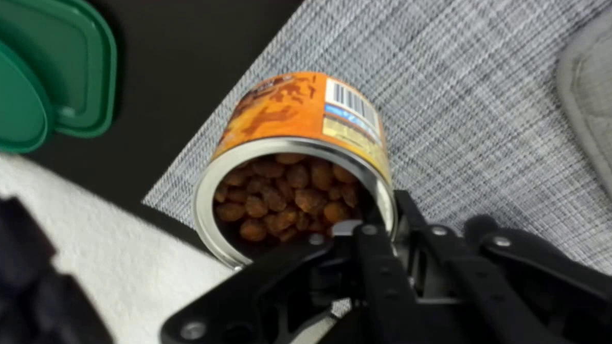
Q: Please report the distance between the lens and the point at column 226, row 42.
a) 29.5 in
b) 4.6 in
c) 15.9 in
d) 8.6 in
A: d
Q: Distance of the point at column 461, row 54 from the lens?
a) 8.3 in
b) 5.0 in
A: a
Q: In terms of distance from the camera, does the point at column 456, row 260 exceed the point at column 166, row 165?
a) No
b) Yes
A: a
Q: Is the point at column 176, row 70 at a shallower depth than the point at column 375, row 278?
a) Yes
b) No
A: b
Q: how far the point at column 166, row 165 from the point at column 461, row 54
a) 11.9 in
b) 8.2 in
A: b
